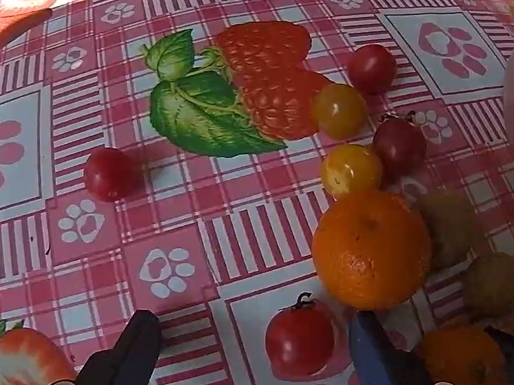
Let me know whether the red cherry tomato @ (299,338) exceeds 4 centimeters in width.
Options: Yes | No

No

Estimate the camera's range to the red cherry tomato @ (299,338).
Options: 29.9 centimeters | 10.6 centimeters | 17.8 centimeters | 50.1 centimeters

10.6 centimeters

